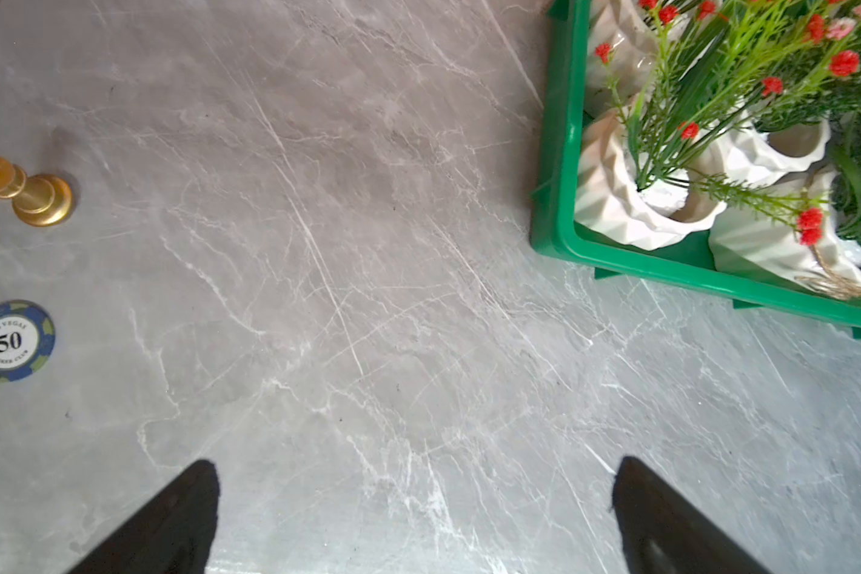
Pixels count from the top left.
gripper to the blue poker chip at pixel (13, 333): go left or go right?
Left

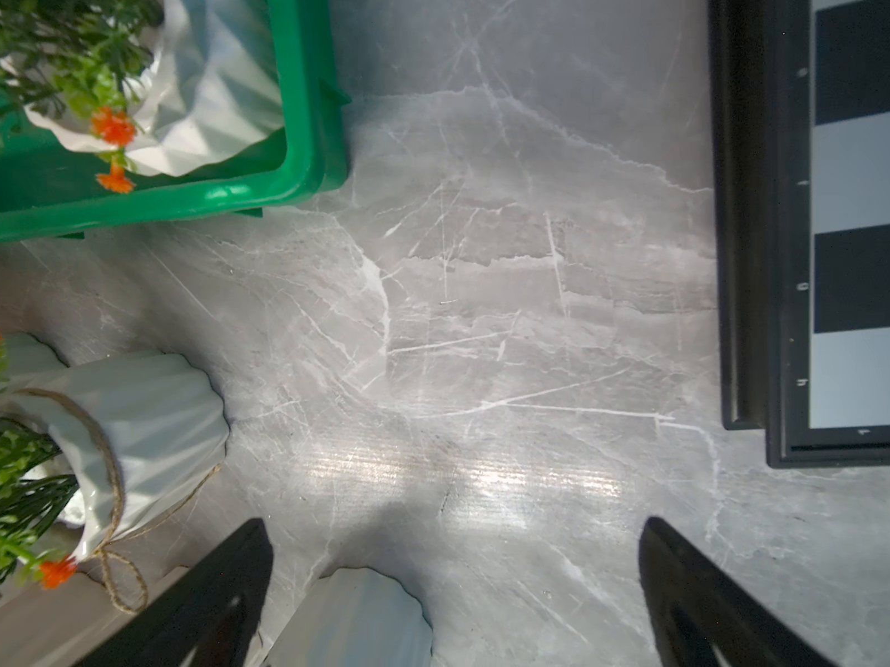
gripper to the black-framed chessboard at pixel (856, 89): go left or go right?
Right

